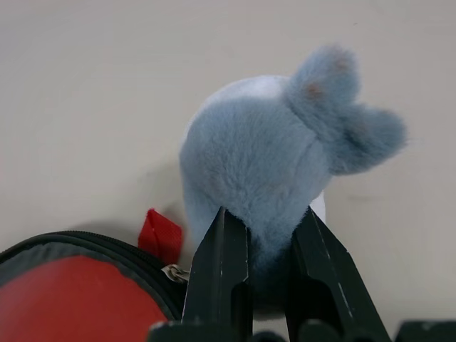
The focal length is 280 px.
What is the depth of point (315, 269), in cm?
6.1
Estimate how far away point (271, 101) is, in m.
0.074
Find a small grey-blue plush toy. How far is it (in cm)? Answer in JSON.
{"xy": [278, 157], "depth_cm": 6.9}
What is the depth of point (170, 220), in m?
0.169
